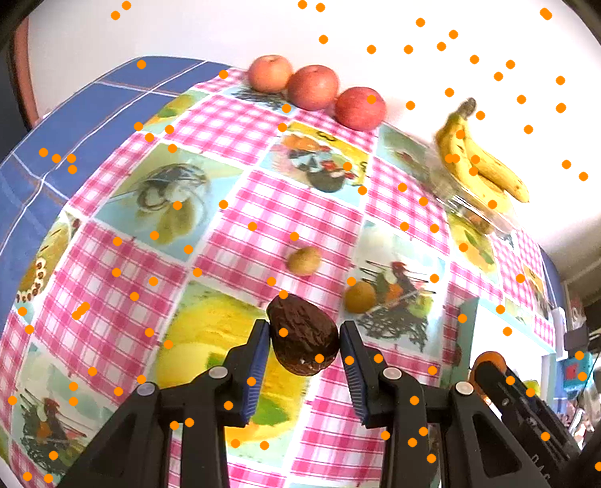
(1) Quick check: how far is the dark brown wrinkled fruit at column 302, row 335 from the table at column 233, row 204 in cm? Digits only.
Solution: 15.5
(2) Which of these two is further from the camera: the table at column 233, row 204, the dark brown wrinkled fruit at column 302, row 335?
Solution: table
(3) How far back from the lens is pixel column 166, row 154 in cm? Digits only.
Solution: 22.7
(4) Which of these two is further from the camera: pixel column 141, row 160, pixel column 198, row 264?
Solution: pixel column 141, row 160
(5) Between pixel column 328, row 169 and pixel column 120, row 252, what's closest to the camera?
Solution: pixel column 120, row 252
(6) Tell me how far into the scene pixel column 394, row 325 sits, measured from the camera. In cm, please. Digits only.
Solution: 20.2
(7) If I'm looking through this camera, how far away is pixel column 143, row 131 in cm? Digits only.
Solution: 23.6
